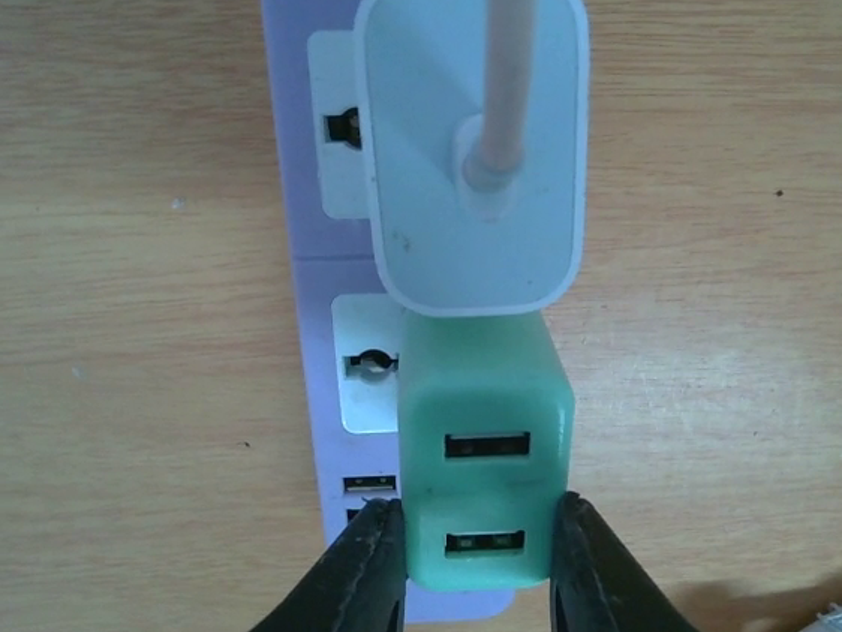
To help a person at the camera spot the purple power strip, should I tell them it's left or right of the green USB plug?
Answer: Left.
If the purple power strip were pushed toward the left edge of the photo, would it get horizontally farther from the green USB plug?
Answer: Yes.
